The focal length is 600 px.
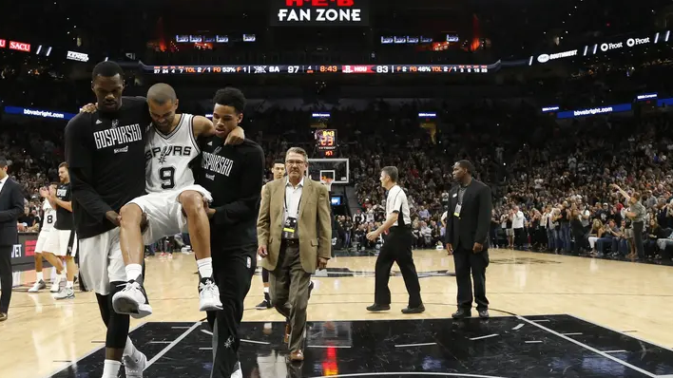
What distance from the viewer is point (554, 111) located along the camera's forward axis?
36421 mm

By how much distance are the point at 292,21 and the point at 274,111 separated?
28.9 ft

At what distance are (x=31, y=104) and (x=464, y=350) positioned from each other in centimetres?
3447

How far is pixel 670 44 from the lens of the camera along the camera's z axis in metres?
29.6

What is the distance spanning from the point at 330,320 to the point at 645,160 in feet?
77.7

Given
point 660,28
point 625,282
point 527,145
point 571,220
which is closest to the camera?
point 625,282

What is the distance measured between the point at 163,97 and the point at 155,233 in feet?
2.76

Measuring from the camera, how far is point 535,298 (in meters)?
9.05

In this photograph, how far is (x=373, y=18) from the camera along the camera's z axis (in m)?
38.8

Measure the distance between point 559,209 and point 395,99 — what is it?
69.6 feet

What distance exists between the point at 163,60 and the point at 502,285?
92.9 ft

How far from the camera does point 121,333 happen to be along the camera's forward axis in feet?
12.3

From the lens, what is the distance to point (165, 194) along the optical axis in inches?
146

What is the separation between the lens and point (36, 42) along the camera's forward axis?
107 feet

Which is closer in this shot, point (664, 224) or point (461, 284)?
point (461, 284)

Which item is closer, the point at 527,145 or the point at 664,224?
the point at 664,224

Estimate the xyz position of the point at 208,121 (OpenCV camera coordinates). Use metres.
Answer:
(-0.82, -0.44, 3.87)

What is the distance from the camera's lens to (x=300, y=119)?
3816 cm

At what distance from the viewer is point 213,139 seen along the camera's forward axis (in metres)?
3.97

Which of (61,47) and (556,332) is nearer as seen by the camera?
(556,332)

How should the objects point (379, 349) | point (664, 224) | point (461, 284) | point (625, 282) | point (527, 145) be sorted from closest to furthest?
point (379, 349)
point (461, 284)
point (625, 282)
point (664, 224)
point (527, 145)

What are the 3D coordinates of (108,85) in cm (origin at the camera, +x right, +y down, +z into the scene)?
(-138, -63, 366)

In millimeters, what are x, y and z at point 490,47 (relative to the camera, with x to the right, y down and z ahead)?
(9481, -8662, 36689)
